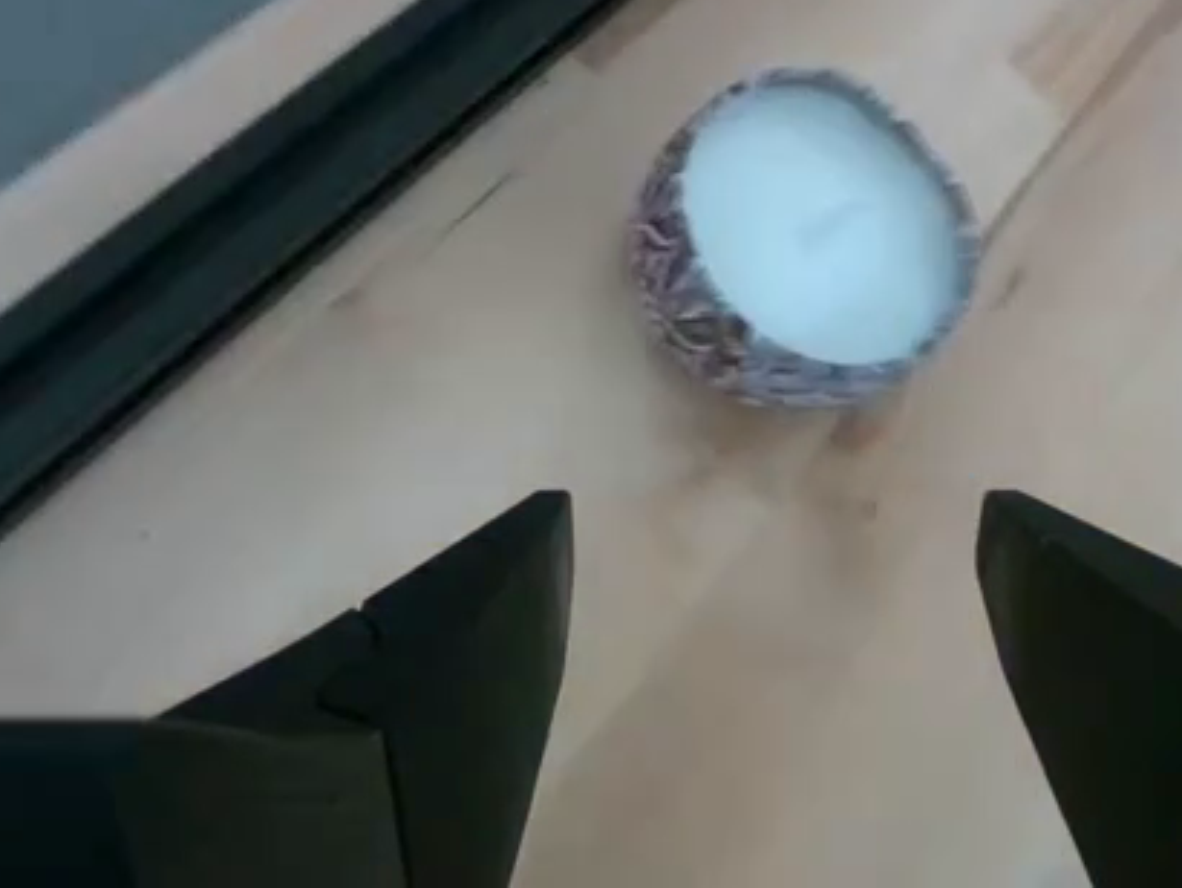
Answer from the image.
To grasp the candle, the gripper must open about 5.9 centimetres.
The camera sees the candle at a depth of 16.6 centimetres.
